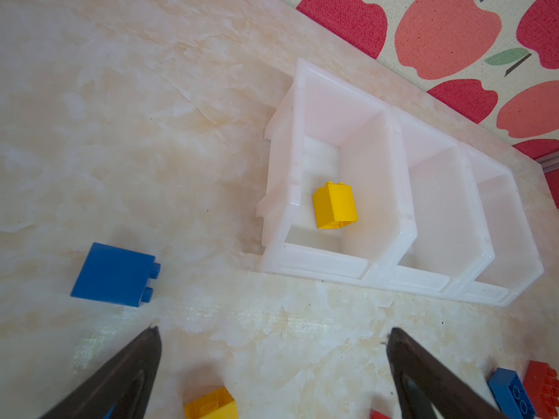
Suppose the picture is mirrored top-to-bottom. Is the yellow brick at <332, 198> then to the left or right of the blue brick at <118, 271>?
right
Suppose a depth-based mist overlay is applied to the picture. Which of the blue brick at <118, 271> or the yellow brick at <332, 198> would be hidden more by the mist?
the yellow brick
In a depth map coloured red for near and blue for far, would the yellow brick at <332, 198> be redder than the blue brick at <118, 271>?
no
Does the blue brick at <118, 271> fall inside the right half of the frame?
no
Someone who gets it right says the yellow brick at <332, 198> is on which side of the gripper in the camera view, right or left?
right
